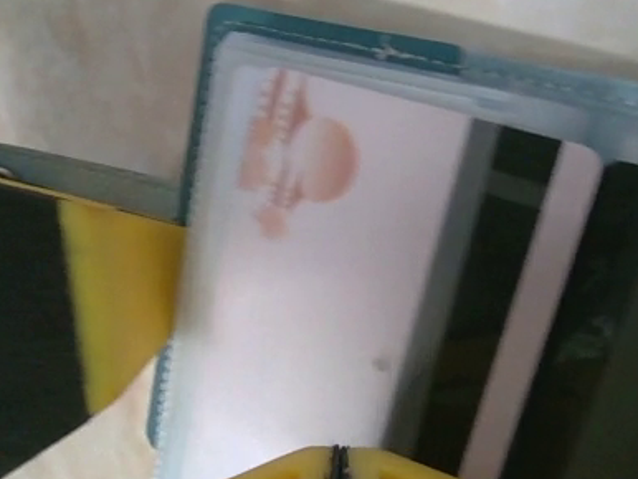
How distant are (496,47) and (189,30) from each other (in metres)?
0.074

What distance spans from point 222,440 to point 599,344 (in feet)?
0.227

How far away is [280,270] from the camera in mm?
106

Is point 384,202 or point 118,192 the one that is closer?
point 384,202

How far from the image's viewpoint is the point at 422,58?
10.2cm

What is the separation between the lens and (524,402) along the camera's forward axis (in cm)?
8.6

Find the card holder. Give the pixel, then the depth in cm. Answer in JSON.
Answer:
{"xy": [521, 78], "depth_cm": 9.3}

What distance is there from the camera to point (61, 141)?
7.21 inches

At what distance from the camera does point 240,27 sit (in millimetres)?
129

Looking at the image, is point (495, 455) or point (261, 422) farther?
point (261, 422)

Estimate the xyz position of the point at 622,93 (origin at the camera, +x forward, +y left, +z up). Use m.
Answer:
(0.084, -0.040, 0.019)

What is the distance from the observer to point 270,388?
11.0 cm

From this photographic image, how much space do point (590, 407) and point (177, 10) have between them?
0.384 ft

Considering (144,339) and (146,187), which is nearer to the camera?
(144,339)

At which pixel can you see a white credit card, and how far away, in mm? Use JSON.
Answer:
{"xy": [306, 276], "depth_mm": 103}

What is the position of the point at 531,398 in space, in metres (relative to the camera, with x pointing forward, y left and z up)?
(0.086, -0.028, -0.021)

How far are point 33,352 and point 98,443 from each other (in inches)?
3.79

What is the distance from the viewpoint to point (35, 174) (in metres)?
0.141

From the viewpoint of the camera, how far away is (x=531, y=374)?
8.5 centimetres
